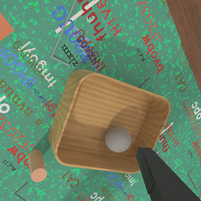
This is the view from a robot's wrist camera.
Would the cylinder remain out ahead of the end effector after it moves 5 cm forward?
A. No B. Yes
B
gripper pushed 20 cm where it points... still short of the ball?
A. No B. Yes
A
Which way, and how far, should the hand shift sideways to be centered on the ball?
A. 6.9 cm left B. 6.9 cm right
B
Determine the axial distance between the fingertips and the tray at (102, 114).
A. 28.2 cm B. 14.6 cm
B
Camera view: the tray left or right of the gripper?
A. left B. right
B
